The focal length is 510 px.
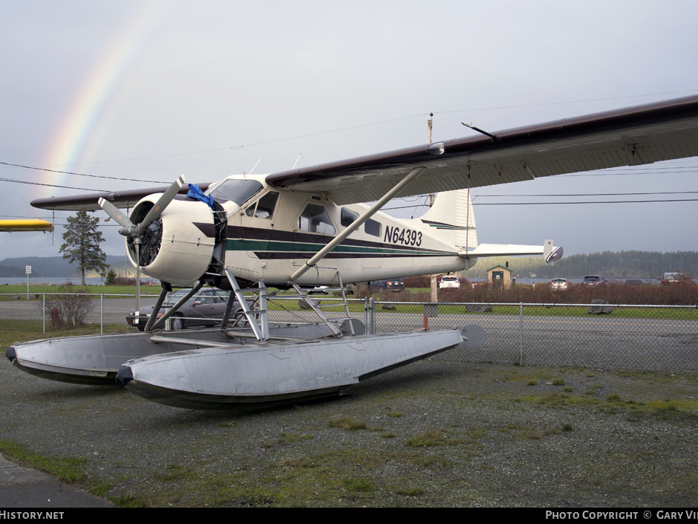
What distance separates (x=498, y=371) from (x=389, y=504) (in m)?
6.80

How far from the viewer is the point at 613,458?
463cm

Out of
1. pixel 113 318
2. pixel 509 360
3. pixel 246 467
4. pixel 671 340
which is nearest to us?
pixel 246 467

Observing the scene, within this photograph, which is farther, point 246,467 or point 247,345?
point 247,345

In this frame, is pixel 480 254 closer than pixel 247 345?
No

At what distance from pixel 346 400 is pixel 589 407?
3380 mm

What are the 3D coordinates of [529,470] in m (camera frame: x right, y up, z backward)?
(1.55, -1.79, -4.34)

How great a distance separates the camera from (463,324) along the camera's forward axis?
51.7ft

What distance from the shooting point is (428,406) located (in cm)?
694

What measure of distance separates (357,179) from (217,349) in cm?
391

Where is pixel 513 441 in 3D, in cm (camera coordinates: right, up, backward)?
(170, -185, -522)

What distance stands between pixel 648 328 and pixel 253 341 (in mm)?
13903

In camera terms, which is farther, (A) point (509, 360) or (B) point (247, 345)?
(A) point (509, 360)

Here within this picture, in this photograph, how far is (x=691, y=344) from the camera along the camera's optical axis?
515 inches

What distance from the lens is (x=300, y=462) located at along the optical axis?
4628mm

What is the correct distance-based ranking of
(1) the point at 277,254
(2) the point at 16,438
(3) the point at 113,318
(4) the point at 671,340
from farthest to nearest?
1. (3) the point at 113,318
2. (4) the point at 671,340
3. (1) the point at 277,254
4. (2) the point at 16,438

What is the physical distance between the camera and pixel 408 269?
11.3m

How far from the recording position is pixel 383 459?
4676mm

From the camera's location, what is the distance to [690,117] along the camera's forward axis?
19.4ft

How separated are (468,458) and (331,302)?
2084 centimetres

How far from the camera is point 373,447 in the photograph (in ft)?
16.8

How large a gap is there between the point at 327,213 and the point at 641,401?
19.2 feet

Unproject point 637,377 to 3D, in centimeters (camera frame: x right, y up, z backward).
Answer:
(519, -207, -904)
